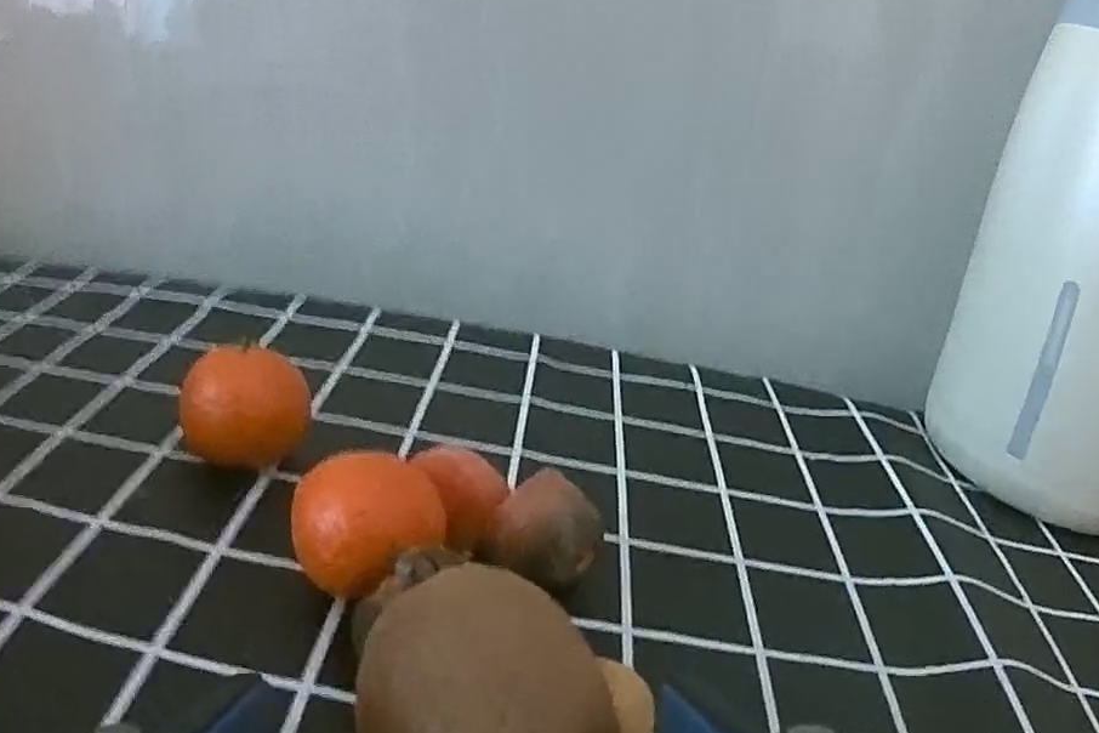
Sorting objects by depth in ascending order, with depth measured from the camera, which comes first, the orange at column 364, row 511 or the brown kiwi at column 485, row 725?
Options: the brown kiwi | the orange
the brown kiwi

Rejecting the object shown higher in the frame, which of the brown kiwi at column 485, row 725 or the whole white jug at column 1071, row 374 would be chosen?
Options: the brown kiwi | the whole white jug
the brown kiwi

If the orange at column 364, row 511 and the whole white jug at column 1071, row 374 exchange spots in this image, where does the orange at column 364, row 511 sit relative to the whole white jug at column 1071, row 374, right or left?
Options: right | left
right

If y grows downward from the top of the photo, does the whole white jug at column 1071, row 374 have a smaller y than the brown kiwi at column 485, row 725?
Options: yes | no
yes

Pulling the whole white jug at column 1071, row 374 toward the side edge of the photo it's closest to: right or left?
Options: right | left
right

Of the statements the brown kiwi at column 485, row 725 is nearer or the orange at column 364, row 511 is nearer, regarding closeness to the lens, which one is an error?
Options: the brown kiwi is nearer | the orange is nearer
the orange is nearer

